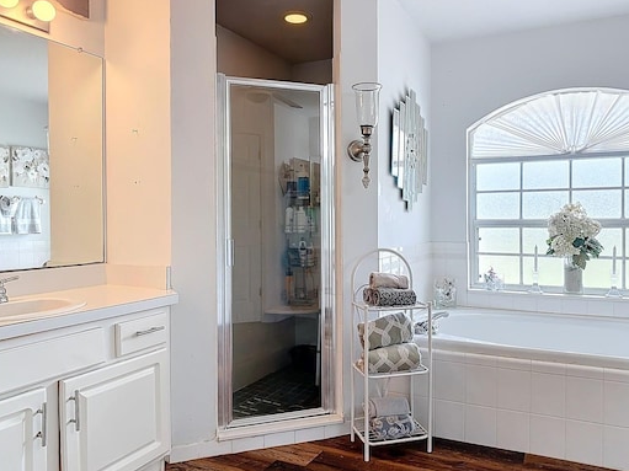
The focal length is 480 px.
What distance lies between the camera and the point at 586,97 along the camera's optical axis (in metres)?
3.37

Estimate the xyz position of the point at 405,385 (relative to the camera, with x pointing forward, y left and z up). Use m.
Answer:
(2.80, -0.53, -0.86)

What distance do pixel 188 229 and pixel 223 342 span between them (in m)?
0.63

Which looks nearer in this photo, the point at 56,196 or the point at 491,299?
the point at 56,196

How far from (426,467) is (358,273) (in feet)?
3.41

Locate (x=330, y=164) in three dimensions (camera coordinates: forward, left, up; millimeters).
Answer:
(2768, -94, 412)

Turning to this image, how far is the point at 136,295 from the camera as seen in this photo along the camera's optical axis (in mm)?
2314

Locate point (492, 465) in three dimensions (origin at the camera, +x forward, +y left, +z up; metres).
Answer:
(2.39, -0.88, -1.13)

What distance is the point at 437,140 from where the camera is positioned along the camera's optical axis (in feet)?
12.5

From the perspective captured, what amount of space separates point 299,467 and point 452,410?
884 mm

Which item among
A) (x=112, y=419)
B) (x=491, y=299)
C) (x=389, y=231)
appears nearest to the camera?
(x=112, y=419)

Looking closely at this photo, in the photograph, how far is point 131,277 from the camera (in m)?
2.58

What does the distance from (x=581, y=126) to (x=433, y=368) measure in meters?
2.13

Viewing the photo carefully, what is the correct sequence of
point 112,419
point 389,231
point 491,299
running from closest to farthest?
1. point 112,419
2. point 389,231
3. point 491,299

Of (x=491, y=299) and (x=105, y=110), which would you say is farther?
(x=491, y=299)

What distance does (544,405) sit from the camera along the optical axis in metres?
2.44

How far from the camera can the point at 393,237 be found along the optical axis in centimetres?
307

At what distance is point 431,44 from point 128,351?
10.3ft

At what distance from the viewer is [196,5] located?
247cm

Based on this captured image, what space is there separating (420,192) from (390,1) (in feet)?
4.35

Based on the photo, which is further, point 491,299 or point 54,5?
point 491,299

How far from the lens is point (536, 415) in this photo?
246 cm

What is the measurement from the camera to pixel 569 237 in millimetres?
3307
